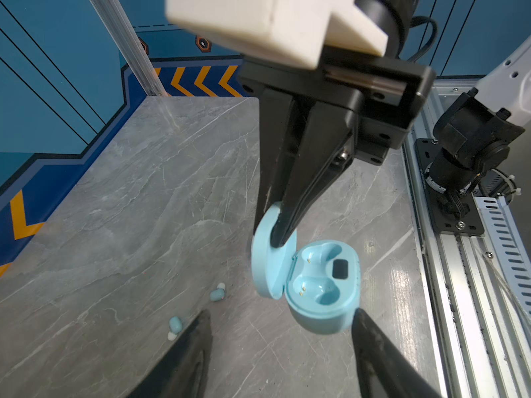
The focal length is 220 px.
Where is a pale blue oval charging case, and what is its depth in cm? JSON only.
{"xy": [317, 275], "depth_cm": 12.9}
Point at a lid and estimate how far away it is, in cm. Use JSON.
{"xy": [273, 260], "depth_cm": 12.0}
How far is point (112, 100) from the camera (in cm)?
61.2
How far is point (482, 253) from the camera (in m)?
0.332
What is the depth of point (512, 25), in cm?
46.4
